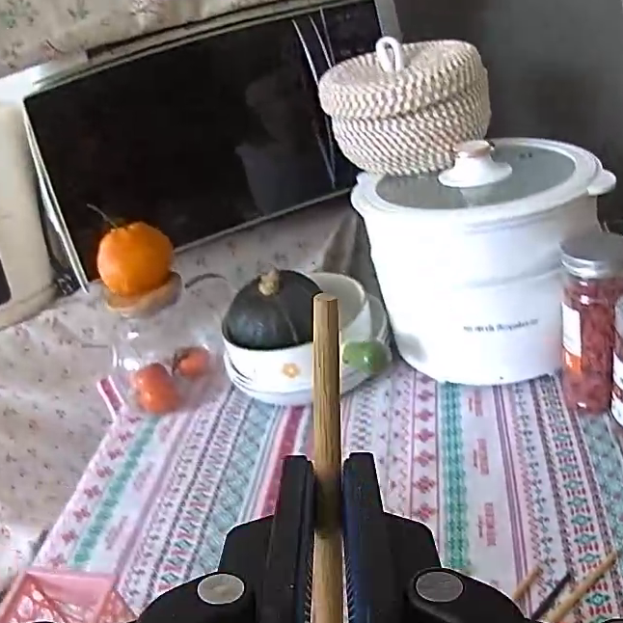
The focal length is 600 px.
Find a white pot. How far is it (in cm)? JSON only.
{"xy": [463, 245], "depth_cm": 45.4}
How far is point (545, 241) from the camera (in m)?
0.447
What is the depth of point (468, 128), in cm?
52.6
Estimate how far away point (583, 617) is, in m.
0.313
